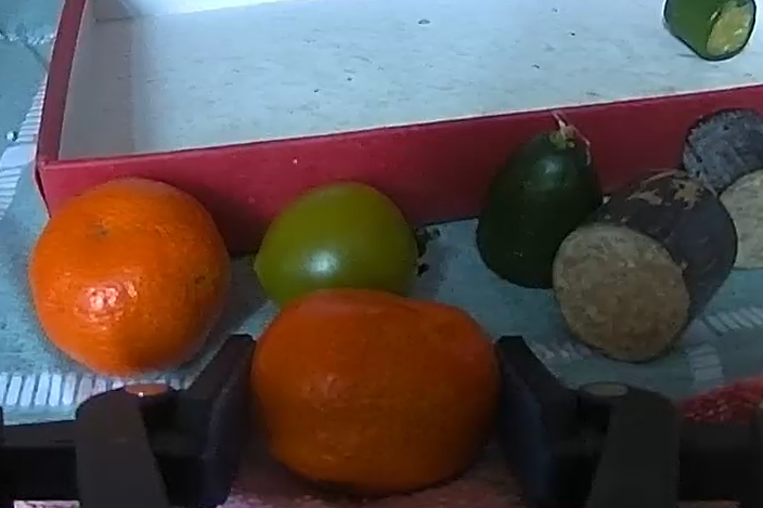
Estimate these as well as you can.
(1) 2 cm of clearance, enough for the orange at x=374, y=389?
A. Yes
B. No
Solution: B
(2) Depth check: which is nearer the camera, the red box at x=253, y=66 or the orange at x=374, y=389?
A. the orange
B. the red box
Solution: A
